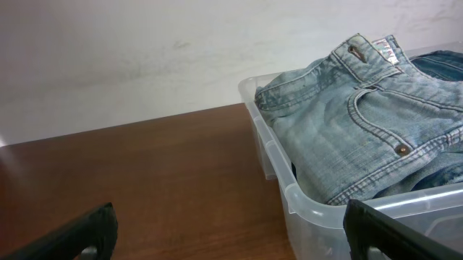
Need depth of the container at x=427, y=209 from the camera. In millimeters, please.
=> 132 mm from the camera.
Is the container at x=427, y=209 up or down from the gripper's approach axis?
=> It's down in the gripper's frame.
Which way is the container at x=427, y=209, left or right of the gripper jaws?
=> Confirmed: right.
